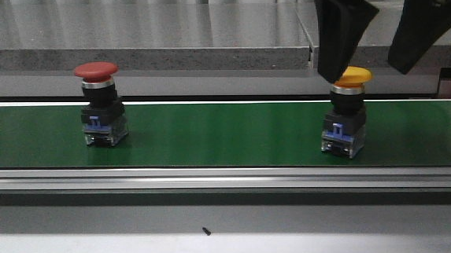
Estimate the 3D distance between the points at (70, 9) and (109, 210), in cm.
110.7
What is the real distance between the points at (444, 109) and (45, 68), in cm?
62.8
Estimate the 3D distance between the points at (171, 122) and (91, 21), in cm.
113.2
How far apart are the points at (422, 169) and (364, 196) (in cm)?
8.2
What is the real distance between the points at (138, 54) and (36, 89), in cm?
21.6
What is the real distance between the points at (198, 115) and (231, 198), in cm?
10.4
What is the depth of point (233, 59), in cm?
64.9
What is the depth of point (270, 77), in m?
0.681
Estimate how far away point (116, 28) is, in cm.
129.1
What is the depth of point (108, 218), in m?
0.384
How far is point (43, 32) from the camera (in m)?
1.321
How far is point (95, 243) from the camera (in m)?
0.351
